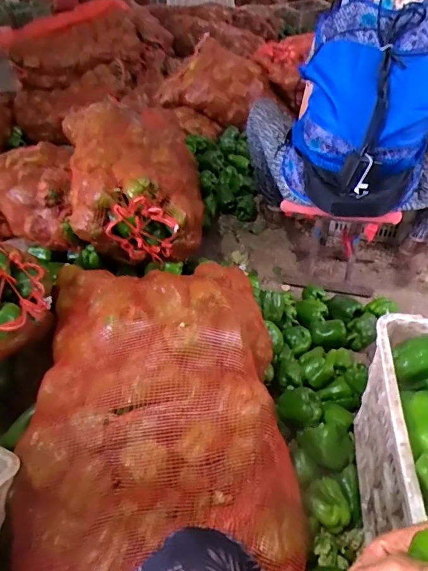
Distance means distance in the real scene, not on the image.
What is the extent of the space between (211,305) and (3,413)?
2.657 ft

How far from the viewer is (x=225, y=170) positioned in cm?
212.2

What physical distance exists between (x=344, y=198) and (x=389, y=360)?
595 millimetres

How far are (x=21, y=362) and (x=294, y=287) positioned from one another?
0.939 meters

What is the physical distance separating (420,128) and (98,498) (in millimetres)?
1093

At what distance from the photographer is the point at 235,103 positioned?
7.192 feet

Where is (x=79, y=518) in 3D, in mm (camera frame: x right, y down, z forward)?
(-231, 400, 752)

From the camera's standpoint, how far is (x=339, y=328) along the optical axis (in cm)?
124.6

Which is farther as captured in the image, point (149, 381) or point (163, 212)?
point (163, 212)

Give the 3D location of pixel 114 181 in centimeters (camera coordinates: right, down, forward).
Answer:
(-29.8, -31.1, 130.9)

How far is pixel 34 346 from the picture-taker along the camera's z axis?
1235 millimetres

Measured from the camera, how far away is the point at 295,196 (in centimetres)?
128.1

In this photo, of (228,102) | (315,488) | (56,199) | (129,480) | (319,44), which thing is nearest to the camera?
(129,480)

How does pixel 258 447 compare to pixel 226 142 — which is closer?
pixel 258 447

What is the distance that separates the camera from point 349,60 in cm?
101.4

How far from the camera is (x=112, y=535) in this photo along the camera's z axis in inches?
30.14

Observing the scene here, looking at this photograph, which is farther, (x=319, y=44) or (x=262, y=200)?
(x=262, y=200)

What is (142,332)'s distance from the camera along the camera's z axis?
830 mm

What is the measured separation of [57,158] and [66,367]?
1.513m

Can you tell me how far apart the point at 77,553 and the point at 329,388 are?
26.28 inches

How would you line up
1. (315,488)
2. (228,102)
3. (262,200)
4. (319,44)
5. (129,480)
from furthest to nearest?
1. (228,102)
2. (262,200)
3. (319,44)
4. (315,488)
5. (129,480)

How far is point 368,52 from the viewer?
0.996m

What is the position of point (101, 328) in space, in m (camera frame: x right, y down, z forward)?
(-0.230, 0.089, 0.898)
